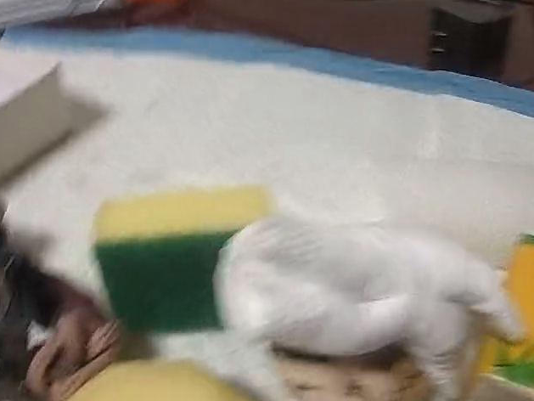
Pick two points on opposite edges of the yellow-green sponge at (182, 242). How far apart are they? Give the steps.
True size ≈ 4.9 cm
Endpoints: (180, 190), (188, 331)
Size in pixels = √((188 − 180)² + (331 − 190)²) = 141 px
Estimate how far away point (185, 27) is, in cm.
38.2
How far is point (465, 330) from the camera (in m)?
0.122
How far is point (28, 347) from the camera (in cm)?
15.3
